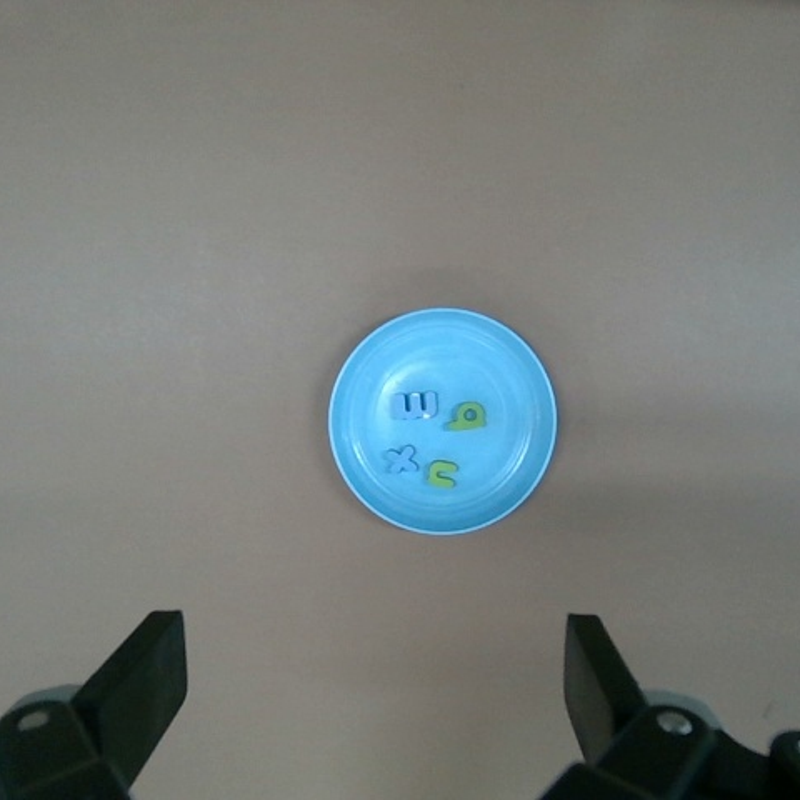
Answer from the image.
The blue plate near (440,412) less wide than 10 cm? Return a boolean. False
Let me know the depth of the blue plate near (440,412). 23.1 in.
